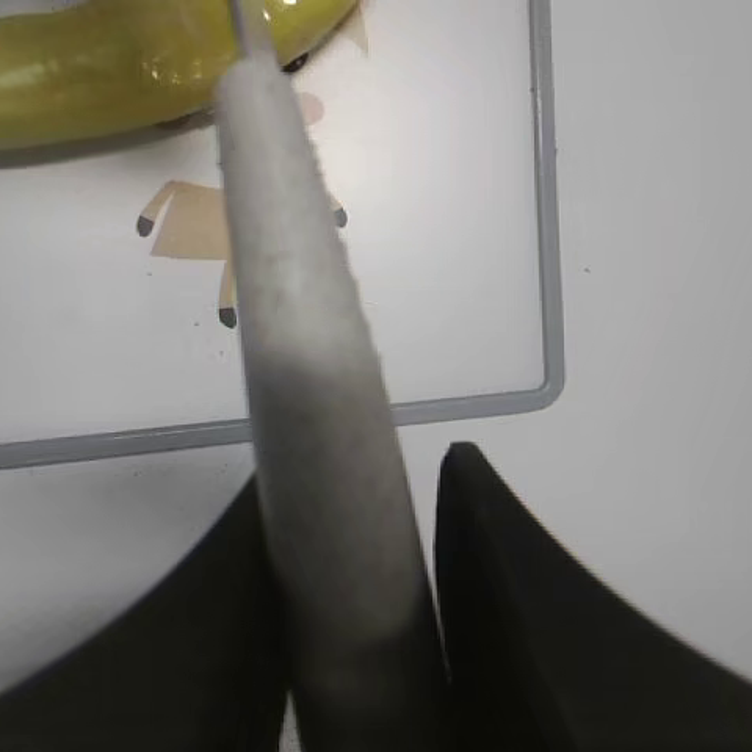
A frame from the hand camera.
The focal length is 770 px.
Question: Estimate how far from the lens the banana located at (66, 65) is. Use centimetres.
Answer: 21.2 cm.

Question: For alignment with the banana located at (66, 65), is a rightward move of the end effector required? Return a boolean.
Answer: False

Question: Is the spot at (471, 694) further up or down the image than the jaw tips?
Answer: Down.

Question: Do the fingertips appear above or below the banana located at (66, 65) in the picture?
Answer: Below.

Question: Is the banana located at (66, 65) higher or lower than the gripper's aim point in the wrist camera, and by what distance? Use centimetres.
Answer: Up: 5.6 cm.

